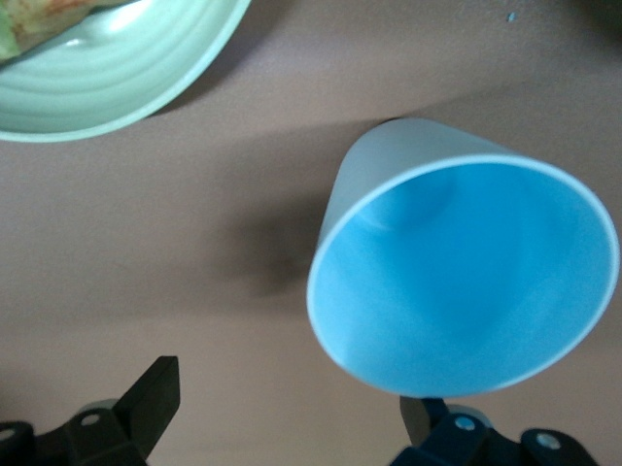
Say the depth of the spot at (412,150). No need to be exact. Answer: Looks like 10 cm.
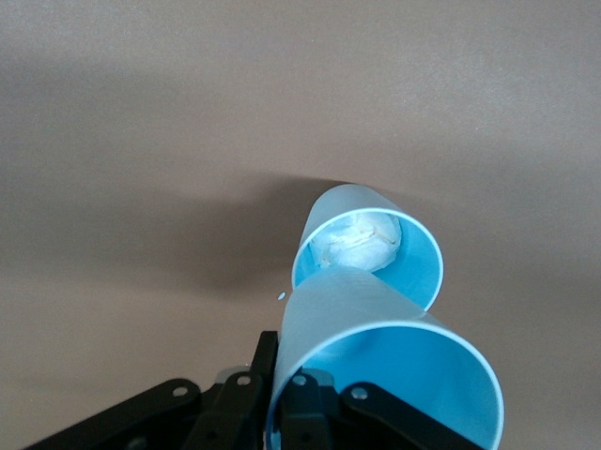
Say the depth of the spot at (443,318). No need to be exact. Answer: Looks like 30 cm.
